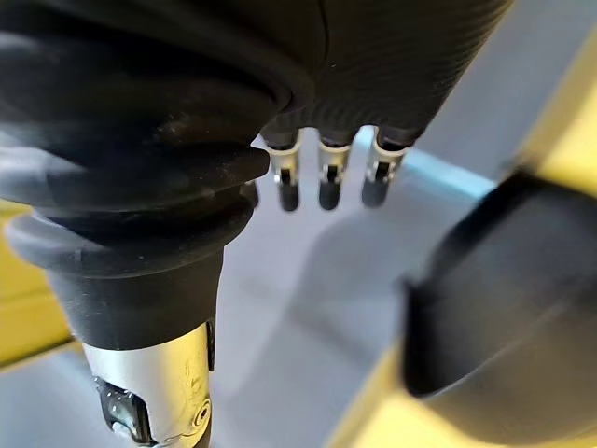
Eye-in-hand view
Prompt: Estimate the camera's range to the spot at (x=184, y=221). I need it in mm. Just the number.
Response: 60

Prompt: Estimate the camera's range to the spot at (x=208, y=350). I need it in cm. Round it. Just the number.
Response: 9

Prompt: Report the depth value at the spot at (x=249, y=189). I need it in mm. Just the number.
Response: 72

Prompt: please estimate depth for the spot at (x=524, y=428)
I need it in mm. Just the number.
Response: 143

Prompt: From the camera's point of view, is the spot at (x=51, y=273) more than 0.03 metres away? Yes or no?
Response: Yes

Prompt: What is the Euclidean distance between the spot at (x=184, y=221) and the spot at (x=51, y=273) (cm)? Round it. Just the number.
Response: 3

